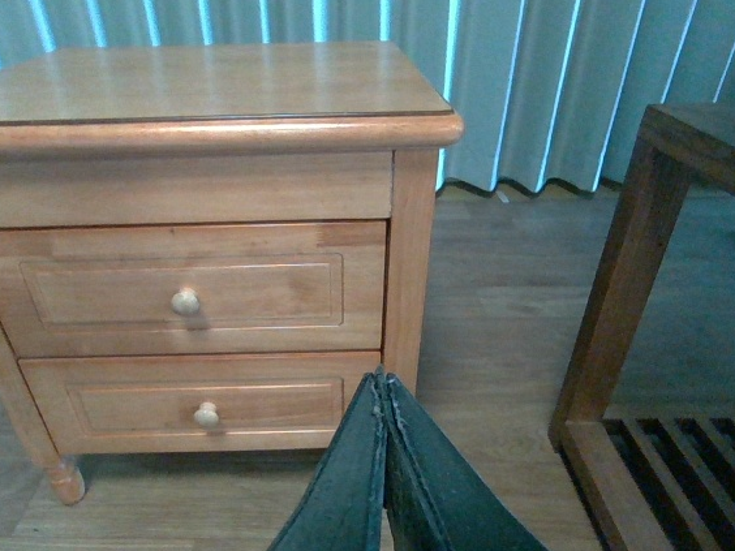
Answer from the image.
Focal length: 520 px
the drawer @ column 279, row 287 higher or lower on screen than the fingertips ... Higher.
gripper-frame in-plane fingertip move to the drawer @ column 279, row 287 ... 2.1 in to the left, 7.5 in down.
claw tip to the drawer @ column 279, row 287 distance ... 15.5 in.
